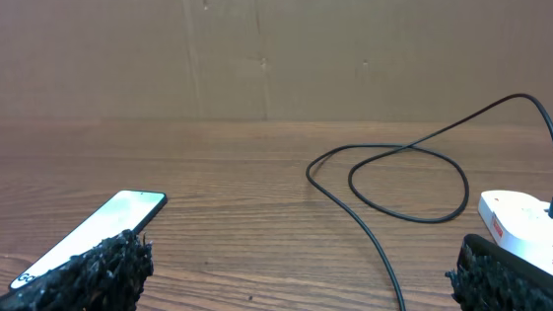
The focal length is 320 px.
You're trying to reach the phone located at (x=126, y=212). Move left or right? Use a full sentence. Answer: To center on the phone located at (x=126, y=212), the arm must translate left.
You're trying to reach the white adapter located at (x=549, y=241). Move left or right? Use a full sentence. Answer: To center on the white adapter located at (x=549, y=241), the arm must translate right.
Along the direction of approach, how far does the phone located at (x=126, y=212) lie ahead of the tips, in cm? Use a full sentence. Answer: To be level with the phone located at (x=126, y=212), the gripper must still advance 24.4 centimeters.
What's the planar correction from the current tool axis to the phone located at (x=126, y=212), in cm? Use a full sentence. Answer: Aligning the claw with the phone located at (x=126, y=212) in gripper coordinates takes 22.3 centimeters to the left and 18.4 centimeters down.
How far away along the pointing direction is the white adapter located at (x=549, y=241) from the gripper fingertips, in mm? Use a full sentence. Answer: The forward distance from the fingertips along the tool axis to the white adapter located at (x=549, y=241) is 135 millimeters.
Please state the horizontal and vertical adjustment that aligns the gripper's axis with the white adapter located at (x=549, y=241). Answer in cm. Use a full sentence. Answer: In the gripper's frame, pointing the fingers straight at the white adapter located at (x=549, y=241) calls for a shift of 20.6 centimeters to the right and 12.4 centimeters down.
